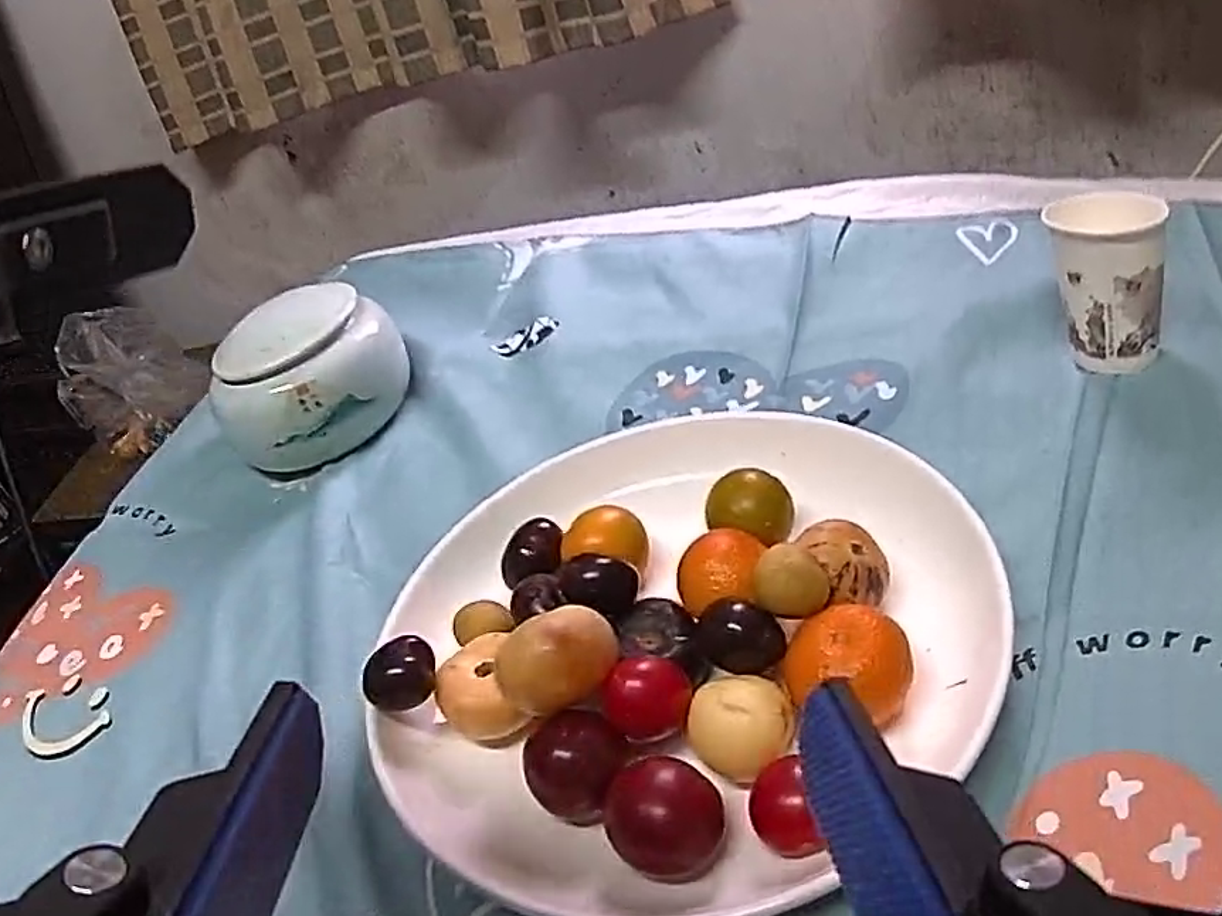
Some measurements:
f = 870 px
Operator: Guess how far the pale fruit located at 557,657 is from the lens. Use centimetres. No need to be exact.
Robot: 29
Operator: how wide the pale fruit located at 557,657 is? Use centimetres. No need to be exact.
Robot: 4
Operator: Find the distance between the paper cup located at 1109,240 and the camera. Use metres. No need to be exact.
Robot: 0.35
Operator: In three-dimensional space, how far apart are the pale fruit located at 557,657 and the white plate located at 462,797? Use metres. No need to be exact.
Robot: 0.08
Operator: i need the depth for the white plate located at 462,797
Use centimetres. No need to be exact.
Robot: 31
